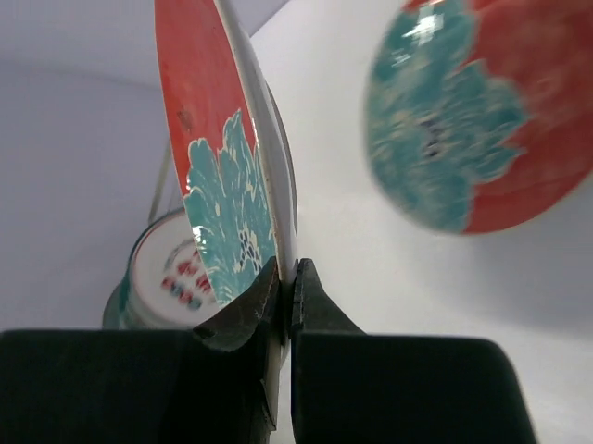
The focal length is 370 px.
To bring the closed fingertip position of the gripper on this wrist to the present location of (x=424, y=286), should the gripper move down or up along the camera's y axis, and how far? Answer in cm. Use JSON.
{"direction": "down", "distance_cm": 4.2}

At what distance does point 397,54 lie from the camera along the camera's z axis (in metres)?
0.328

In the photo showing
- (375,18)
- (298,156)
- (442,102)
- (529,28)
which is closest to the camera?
(529,28)

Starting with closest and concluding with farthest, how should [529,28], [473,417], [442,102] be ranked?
[473,417] < [529,28] < [442,102]

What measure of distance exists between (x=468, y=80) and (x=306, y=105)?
0.841 feet

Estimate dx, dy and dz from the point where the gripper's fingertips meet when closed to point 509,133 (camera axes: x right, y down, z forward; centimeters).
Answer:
(14.7, -7.8, 9.9)

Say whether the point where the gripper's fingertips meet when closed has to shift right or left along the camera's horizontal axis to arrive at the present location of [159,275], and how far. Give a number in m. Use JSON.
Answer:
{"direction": "left", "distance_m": 0.189}

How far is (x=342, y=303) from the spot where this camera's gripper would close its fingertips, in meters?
0.295

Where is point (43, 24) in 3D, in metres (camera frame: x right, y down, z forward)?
(-0.430, -0.321, 0.591)

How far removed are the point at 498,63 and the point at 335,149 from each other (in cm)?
21.0

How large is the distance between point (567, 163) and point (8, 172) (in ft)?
2.959

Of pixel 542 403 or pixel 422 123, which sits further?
pixel 422 123

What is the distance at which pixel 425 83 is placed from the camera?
0.308 metres

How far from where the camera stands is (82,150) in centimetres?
78.7

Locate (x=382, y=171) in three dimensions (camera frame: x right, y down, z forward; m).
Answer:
(0.072, -0.044, 0.337)

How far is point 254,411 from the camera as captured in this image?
2.57 inches

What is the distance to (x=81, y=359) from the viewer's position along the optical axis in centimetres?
3.3

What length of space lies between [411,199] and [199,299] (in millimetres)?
311

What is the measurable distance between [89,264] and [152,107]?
38.9cm

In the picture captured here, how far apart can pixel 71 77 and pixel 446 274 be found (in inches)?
33.68

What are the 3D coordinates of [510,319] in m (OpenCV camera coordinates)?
(0.152, 0.074, 0.267)

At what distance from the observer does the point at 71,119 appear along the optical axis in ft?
2.545

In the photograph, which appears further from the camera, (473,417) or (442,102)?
(442,102)

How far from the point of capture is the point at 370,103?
35.4cm

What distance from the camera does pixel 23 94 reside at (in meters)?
0.731

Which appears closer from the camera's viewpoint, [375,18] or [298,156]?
[375,18]

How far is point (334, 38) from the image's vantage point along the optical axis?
0.443m
